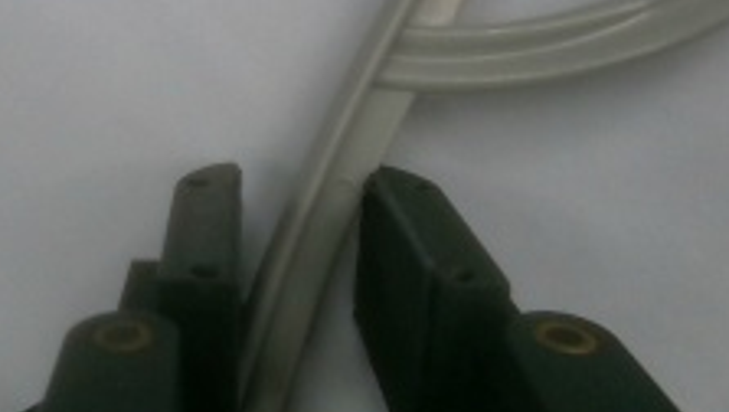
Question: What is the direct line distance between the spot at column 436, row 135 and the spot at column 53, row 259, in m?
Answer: 0.062 meters

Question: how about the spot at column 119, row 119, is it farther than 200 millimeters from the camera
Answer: no

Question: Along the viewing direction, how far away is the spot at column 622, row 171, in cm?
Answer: 10.8 centimeters

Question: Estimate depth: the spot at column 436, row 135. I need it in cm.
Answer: 9.4 centimeters

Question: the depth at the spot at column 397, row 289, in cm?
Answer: 7.8 centimeters

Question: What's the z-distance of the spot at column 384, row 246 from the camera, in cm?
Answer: 8.2 centimeters

